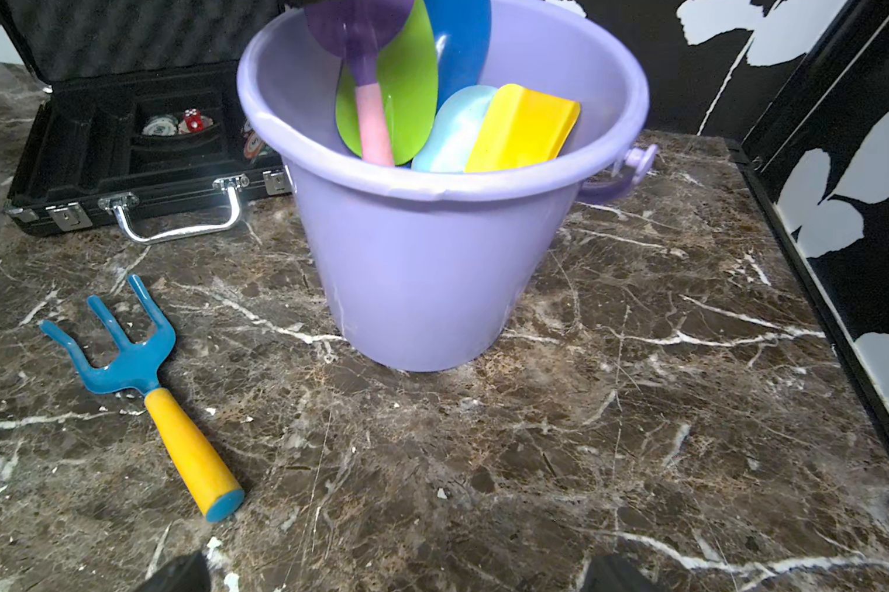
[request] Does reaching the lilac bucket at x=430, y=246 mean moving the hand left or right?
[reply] I'd say right.
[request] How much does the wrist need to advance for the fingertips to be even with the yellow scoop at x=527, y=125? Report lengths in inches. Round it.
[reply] The yellow scoop at x=527, y=125: 9 in.
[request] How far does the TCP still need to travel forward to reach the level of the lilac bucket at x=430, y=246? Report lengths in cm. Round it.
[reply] It's 12 cm.
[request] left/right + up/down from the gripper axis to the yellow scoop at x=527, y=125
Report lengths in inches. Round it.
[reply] It's 3 in right and 4 in up.
